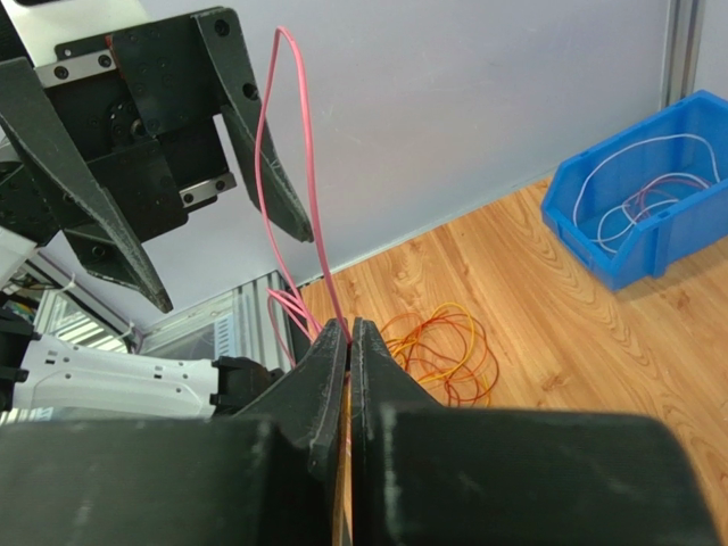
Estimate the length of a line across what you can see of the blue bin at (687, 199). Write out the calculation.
Actual span ~ 17.4 cm
Opposite edges: (646, 120), (710, 243)
Span in the image = sqrt((710 - 646)**2 + (243 - 120)**2) = 139 px
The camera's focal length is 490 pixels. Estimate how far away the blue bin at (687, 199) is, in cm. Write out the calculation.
Depth = focal length * actual span / span in the image = 490 * 17.4 / 139 = 61.3 cm
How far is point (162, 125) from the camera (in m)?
0.252
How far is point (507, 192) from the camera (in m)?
0.865
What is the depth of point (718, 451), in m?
0.474
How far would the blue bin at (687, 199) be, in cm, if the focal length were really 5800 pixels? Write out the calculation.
Depth = focal length * actual span / span in the image = 5800 * 17.4 / 139 = 726.0 cm
